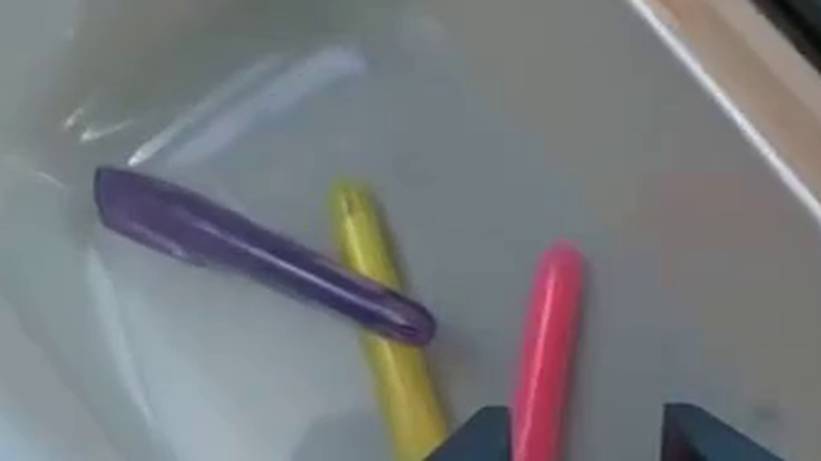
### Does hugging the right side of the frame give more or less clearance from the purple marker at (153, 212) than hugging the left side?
more

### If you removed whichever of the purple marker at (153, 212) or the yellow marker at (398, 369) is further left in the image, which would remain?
the yellow marker

